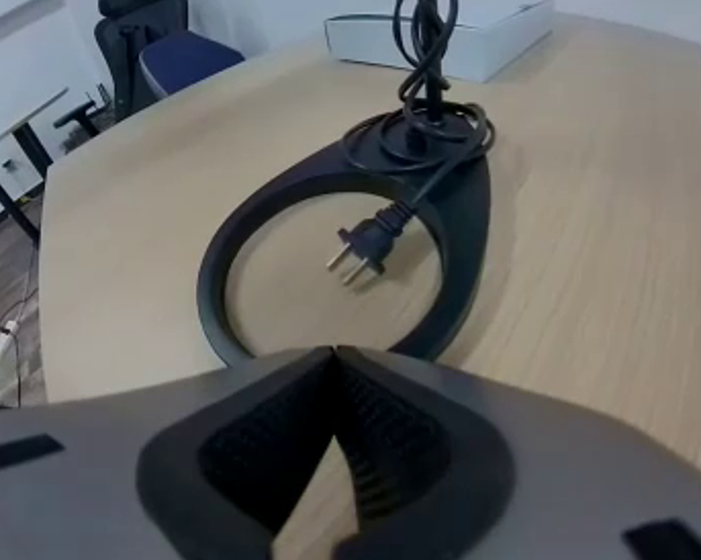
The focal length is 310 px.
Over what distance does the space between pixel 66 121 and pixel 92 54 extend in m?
1.675

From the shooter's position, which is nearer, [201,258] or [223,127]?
[201,258]

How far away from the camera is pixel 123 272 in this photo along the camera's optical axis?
194mm

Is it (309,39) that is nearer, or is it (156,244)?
(156,244)

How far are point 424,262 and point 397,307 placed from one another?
2.9cm

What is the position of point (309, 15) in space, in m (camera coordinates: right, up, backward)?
(-0.164, 1.061, -0.951)

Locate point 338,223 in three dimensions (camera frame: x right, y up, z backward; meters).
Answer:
(-0.007, 0.034, -0.184)

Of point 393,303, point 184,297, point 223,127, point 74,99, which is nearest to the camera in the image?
point 393,303

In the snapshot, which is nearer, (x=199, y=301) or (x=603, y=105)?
(x=199, y=301)

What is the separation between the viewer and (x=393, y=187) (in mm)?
176

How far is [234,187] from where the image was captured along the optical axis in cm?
23.0

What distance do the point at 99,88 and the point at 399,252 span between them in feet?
10.238

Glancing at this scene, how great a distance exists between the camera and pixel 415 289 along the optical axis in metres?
0.152

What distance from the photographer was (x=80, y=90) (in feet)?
5.747

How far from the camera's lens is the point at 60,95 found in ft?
5.380

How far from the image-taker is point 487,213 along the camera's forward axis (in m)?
0.155

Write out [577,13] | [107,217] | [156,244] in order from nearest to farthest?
1. [156,244]
2. [107,217]
3. [577,13]

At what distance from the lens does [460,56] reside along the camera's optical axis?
10.19 inches

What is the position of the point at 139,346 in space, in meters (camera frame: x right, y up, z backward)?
(-0.118, -0.043, -0.160)

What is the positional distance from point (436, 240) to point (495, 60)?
254mm

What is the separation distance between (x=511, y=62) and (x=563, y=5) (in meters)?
0.500

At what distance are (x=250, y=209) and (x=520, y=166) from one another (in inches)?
7.28

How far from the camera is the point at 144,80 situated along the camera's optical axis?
37.87 inches
